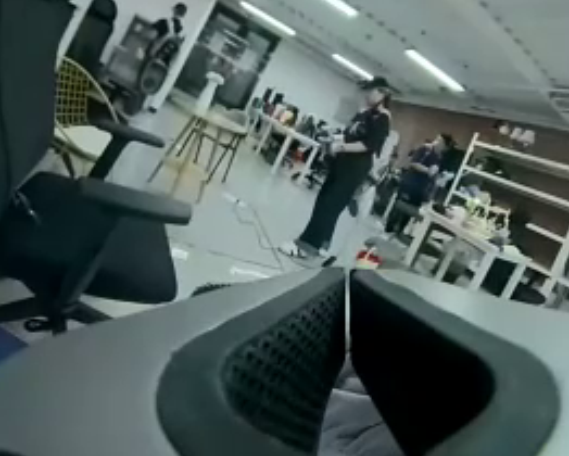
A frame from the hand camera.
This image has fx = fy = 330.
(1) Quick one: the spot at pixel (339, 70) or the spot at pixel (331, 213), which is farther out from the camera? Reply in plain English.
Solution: Between the spot at pixel (331, 213) and the spot at pixel (339, 70), the one lying at greater depth is the spot at pixel (339, 70).
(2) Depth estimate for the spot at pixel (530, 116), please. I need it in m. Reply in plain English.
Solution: The distance from the camera to the spot at pixel (530, 116) comes out to 3.51 metres.
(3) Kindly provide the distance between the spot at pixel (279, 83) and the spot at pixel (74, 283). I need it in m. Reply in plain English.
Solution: The distance of the spot at pixel (279, 83) from the spot at pixel (74, 283) is about 3.89 metres.
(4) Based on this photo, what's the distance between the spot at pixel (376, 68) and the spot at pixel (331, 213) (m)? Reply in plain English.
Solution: The real-world distance between the spot at pixel (376, 68) and the spot at pixel (331, 213) is approximately 2.53 metres.
